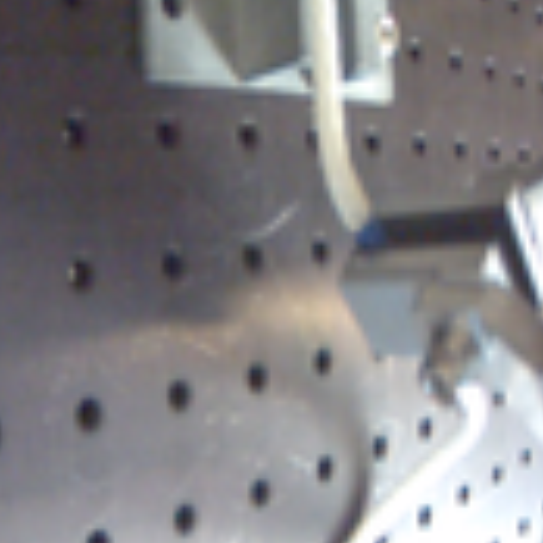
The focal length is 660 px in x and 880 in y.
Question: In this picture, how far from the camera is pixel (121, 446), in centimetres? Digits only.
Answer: 15.1

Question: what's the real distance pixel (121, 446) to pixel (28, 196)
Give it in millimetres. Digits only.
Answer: 49

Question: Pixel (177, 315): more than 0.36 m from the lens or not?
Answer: no

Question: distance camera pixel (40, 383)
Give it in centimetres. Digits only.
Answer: 13.8

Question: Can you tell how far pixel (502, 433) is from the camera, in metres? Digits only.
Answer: 0.259

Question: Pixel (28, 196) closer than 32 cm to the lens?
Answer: yes

